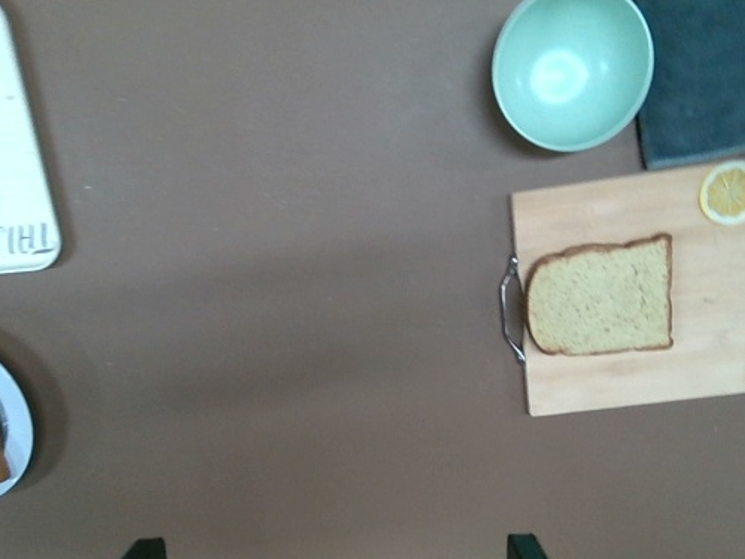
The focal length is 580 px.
Input: If I'm looking through this camera, how far away is the mint green bowl? Use a full sentence.
Output: From where the picture was taken, the mint green bowl is about 20 inches away.
Input: Can I get the width of the slice at (601, 295)? Use a full sentence.
Output: Width-wise, the slice at (601, 295) comes in at 5 inches.
